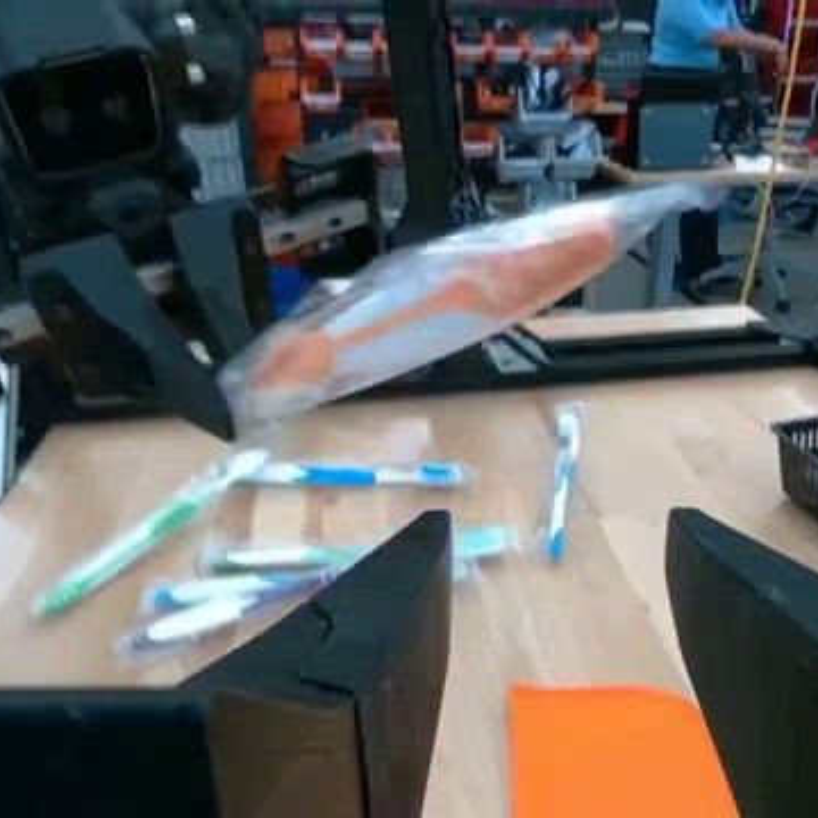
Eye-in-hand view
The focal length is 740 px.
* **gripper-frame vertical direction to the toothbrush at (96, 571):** down
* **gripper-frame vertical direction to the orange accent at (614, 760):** down
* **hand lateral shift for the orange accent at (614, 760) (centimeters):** right: 4.9
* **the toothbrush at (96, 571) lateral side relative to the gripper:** left
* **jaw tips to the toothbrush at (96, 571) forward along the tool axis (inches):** 11.3
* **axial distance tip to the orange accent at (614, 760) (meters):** 0.165
